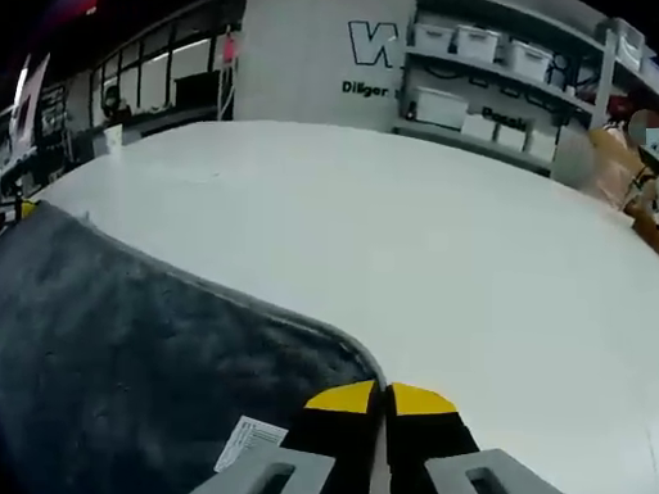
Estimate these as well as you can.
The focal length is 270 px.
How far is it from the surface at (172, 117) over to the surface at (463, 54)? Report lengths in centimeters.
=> 238.5 centimeters.
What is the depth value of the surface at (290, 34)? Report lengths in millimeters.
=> 2051 millimeters.
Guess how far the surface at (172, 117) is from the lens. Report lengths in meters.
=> 1.973 meters.
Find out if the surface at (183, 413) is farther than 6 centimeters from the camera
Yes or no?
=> Yes.
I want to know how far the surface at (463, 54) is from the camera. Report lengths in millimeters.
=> 1308 millimeters.
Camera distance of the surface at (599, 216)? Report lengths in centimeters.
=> 41.8 centimeters.
